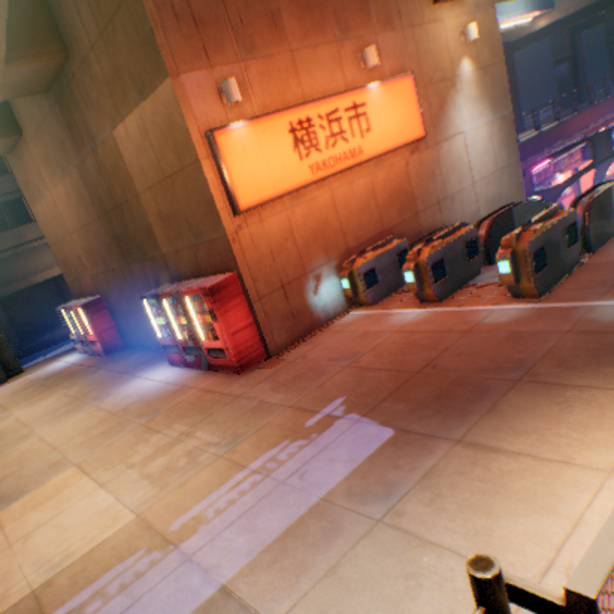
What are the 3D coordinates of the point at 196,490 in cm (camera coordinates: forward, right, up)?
(621, -153, -255)

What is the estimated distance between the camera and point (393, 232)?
44.5 feet

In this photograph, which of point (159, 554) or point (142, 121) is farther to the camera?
point (142, 121)

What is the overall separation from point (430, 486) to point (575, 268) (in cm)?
675

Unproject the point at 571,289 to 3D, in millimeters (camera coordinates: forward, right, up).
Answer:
(9172, 4507, 225)

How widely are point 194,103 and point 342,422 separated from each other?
264 inches

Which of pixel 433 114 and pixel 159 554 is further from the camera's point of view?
pixel 433 114

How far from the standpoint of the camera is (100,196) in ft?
43.6

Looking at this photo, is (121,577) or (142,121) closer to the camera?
(121,577)

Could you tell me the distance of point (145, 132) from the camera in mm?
10484

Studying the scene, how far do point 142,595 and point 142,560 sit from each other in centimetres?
57

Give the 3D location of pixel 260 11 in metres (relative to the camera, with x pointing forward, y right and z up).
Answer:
(10.75, -1.06, 6.01)

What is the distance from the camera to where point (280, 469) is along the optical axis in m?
6.15

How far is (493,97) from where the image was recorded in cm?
1697

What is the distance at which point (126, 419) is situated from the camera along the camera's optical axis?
9728mm

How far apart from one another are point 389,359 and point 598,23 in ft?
186

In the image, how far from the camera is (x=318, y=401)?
781cm

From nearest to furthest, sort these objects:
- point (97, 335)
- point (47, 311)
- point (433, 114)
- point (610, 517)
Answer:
point (610, 517)
point (433, 114)
point (97, 335)
point (47, 311)

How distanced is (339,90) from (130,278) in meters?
7.58

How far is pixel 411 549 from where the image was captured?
4291 mm

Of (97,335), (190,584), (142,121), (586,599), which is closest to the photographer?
(586,599)

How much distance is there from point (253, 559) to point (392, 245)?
30.0 feet

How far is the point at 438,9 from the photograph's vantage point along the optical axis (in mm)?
14999
